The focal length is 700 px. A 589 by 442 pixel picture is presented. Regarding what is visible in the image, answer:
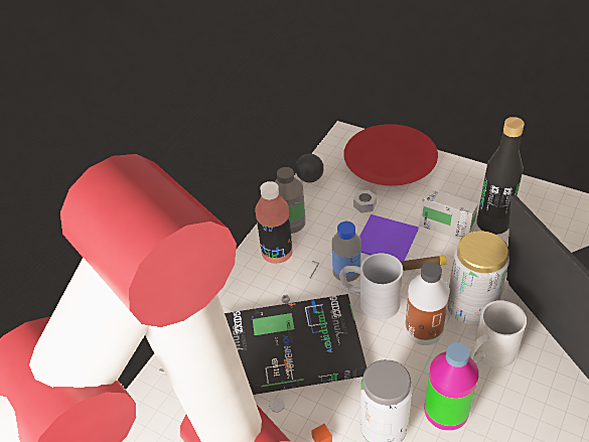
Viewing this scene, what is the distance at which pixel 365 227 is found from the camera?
1295 mm

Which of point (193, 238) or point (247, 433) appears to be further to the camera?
point (247, 433)

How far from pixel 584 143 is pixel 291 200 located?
177.5 cm

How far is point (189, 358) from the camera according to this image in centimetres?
65.1

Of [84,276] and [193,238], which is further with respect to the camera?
[84,276]

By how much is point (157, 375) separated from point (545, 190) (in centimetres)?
79.5

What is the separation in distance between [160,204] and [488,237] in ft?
2.20

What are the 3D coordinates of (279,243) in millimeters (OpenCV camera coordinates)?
(-26, 39, 1213)

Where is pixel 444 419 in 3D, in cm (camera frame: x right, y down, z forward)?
(21.4, 28.3, 98.6)

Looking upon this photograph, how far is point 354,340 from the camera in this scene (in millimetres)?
1097

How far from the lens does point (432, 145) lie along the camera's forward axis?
4.650ft

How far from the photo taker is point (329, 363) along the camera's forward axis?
1.07 metres

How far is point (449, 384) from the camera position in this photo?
92.9cm

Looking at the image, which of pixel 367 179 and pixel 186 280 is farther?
pixel 367 179

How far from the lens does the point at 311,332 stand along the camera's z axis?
3.652 ft

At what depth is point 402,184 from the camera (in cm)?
134.2

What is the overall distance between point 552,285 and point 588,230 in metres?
0.29
